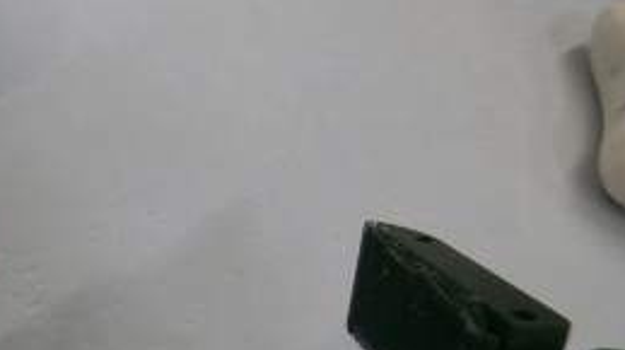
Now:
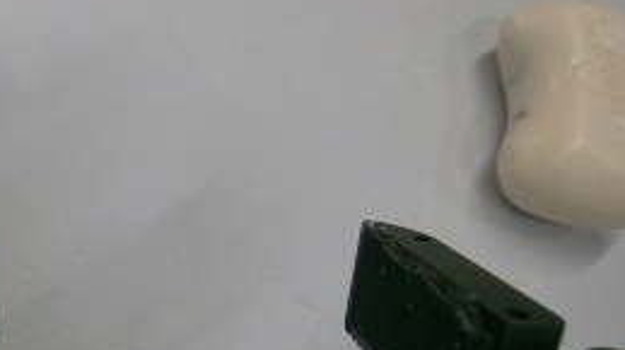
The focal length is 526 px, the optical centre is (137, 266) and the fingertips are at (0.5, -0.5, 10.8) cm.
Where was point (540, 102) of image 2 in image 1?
out of view
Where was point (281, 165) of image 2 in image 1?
[365, 142]
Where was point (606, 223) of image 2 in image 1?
out of view
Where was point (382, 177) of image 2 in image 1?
[474, 164]
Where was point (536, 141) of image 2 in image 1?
out of view
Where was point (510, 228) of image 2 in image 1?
[610, 226]
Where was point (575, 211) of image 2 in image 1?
out of view
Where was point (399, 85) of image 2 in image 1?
[486, 71]
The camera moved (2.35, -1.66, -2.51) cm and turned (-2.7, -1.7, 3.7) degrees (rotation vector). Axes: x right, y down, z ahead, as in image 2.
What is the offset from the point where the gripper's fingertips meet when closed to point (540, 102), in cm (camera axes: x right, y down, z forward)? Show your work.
In image 1: out of view, so can't triangulate
Depth ≈ 18.3 cm
Right of the camera ≈ 14.2 cm
Down from the camera ≈ -5.8 cm
From the fingertips = (right, down, depth) - fingertips = (14.2, -5.8, 18.3) - (0.5, -0.5, 10.8) = (13.7, -5.3, 7.5) cm
Between the fingers? no
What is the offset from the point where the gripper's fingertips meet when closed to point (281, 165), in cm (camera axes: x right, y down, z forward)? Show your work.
In image 1: (365, 142)
Lens distortion: small
Without the rotation = (365, 142) rotated by (2.7, 1.7, -3.7) degrees = (377, 98)
Parallax in x = 377 - 281 = 96 px
Pixels from centre = 377 - 137 = 240 px
Depth = (focal length * move right - pixels from centre * move ahead) / parallax = (526 * 2.35 - 240 * (-2.51)) / 96 = (1236.1 - (-602.4)) / 96 = 1838.5 / 96 = 19.2 cm
Right of the camera = (x - centre x) * depth / focal length = (281 - 137) * 19.2 / 526 = 5.3 cm
Down from the camera = (y - centre y) * depth / focal length = (165 - 266) * 19.2 / 526 = -3.7 cm
From the fingertips = (right, down, depth) - fingertips = (5.3, -3.7, 19.2) - (0.5, -0.5, 10.8) = (4.8, -3.2, 8.4) cm
Between the fingers? no
